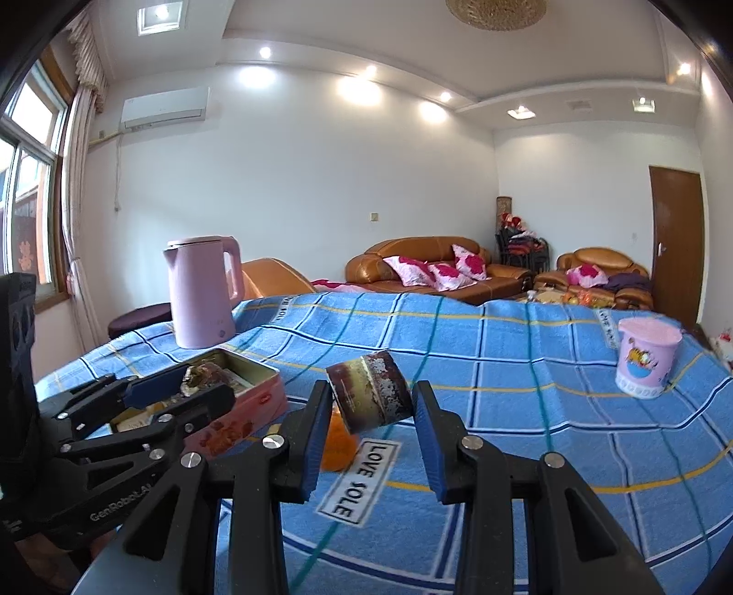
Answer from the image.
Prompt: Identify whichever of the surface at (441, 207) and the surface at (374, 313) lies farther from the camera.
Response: The surface at (441, 207).

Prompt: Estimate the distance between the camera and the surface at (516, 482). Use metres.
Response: Approximately 0.06 m.

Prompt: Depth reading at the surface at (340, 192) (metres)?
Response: Approximately 2.60 m.

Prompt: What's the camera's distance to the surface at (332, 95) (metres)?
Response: Approximately 2.28 m.

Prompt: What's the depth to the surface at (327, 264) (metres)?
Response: Approximately 2.67 m.

